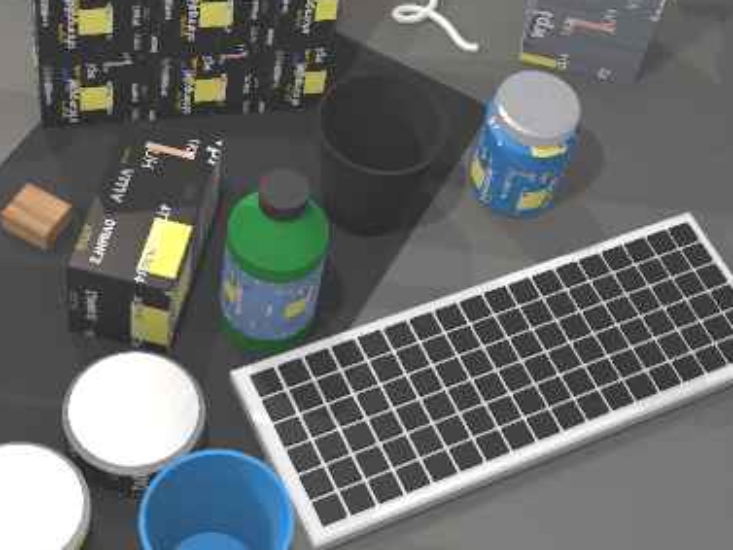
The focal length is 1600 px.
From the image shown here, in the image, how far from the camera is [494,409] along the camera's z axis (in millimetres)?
1030

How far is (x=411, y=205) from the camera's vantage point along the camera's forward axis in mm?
1101

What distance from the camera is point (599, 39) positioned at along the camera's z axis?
119.0 cm

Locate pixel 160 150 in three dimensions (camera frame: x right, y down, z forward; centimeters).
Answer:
(-13.3, -8.0, 103.8)

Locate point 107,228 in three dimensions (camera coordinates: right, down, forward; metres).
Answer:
(-0.159, -0.029, 0.999)

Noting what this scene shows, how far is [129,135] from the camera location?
1041mm

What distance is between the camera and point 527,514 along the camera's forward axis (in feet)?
3.320

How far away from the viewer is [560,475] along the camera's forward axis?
103.0 cm

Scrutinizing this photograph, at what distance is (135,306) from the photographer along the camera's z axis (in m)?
1.002

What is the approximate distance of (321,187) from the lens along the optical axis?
1101mm
